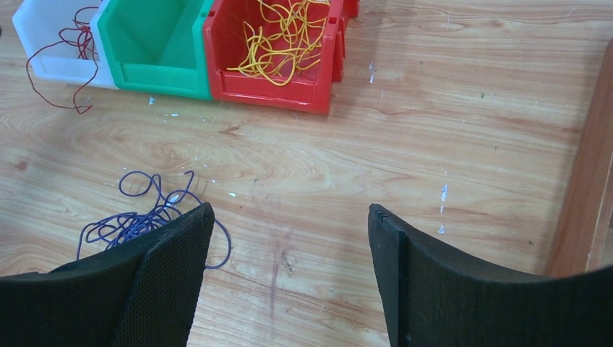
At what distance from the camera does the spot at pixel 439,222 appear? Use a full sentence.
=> The distance from the camera to the spot at pixel 439,222 is 25.5 cm.
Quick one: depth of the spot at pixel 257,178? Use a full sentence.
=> The distance between the camera and the spot at pixel 257,178 comes out to 30.1 cm.
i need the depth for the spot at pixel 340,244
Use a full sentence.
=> Measured from the camera, the spot at pixel 340,244 is 26.4 cm away.
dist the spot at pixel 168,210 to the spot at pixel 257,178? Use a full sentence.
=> Taking depth into account, the spot at pixel 168,210 and the spot at pixel 257,178 are 9.5 cm apart.
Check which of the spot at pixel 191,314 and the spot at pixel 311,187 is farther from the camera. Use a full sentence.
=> Between the spot at pixel 191,314 and the spot at pixel 311,187, the more distant from the lens is the spot at pixel 311,187.
